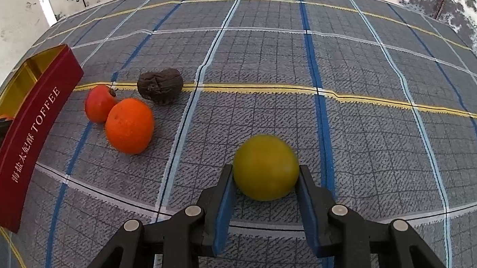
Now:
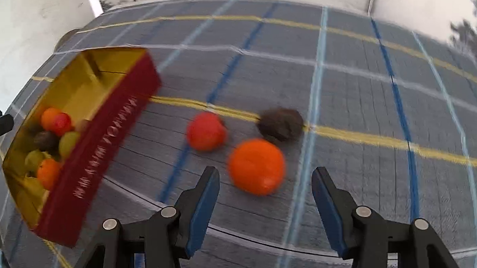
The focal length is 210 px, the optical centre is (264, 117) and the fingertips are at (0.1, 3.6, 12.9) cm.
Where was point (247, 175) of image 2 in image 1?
[114, 133]
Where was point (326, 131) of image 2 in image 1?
[212, 87]
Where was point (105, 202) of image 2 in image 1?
[35, 183]
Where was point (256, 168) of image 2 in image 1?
[119, 124]
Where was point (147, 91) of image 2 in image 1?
[71, 82]
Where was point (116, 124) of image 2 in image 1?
[42, 113]
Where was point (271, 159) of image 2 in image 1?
[131, 112]
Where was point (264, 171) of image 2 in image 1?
[126, 125]
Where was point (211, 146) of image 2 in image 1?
[100, 116]
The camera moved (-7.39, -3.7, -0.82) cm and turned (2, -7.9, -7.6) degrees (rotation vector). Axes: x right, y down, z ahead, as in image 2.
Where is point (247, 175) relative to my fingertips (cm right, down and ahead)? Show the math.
Same point in image 1: (114, 133)
Lens distortion: too large to triangulate
Estimated depth ≈ 13.6 cm
Right of the camera = (x − centre x) × depth / focal length = (247 − 264) × 13.6 / 210 = -1.1 cm
Down from the camera = (y − centre y) × depth / focal length = (175 − 117) × 13.6 / 210 = 3.8 cm
Offset = (right, down, depth) − fingertips = (-1.1, 3.8, 13.6) − (0.1, 3.6, 12.9) = (-1.2, 0.2, 0.7) cm
Would the fingertips close on that exact spot? maybe
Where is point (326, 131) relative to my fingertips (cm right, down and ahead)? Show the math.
Same point in image 1: (212, 87)
Lens distortion: small
With the camera's turn undone = (212, 87) rotated by (-2, 7.9, 7.6) degrees = (246, 90)
Shift in x = 246 − 326 = -80 px
Pixels from centre = 246 − 264 = -18 px
Depth = (focal length × move right − pixels from centre × move ahead) / shift = (210 × (-7.39) − (-18) × (-0.82)) / (-80) = (-1551.9 − 14.76) / (-80) = -1566.66 / (-80) = 19.6 cm
Right of the camera ≈ 5.9 cm
Down from the camera ≈ 1.4 cm
Offset = (right, down, depth) − fingertips = (5.9, 1.4, 19.6) − (0.1, 3.6, 12.9) = (5.8, -2.2, 6.7) cm
Would the fingertips close on that exact spot? no
